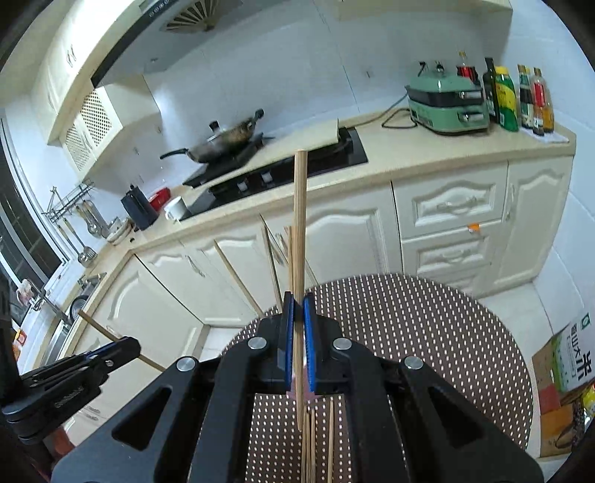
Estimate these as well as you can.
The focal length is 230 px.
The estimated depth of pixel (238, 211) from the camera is 67.4 centimetres.
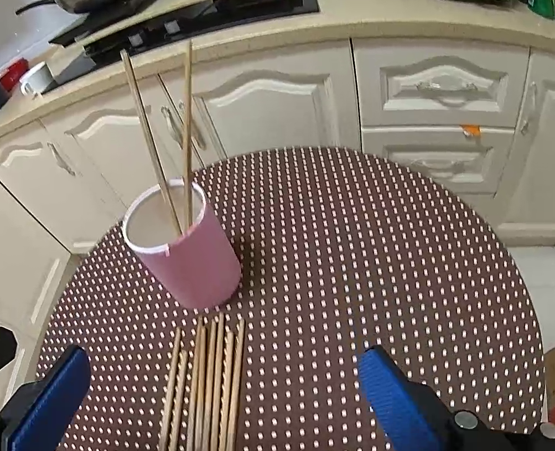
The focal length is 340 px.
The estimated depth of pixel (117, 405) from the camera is 27.2 centimetres.
